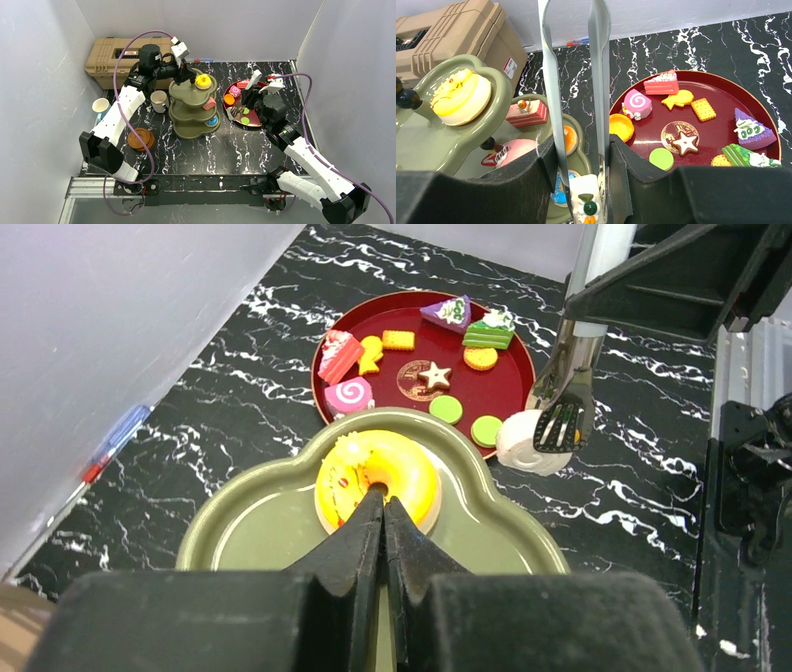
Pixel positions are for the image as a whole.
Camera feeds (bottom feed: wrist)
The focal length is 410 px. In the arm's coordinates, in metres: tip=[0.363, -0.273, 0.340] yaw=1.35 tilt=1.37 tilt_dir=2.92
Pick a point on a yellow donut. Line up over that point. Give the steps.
Yellow donut: pixel (406, 475)
Going straight down, the gripper lands at: (379, 609)
Error right in the picture ≈ 0.012 m
Error up in the picture ≈ 0.032 m
Picture right, in the arm's axes = (cos(yaw), sin(yaw)) = (cos(1.35), sin(1.35)) = (0.219, 0.976)
Picture up, in the arm's axes = (-sin(yaw), cos(yaw)) = (-0.976, 0.219)
Move = error right * picture right + error up * picture up = 0.012 * (0.219, 0.976) + 0.032 * (-0.976, 0.219) = (-0.029, 0.019) m
Goal = tip + move = (0.363, -0.273) + (-0.029, 0.019) = (0.334, -0.254) m
Length of the move = sqrt((-0.029)^2 + 0.019^2) = 0.035 m
Already lined up (within 0.02 m)? 0.035 >= 0.02, so no
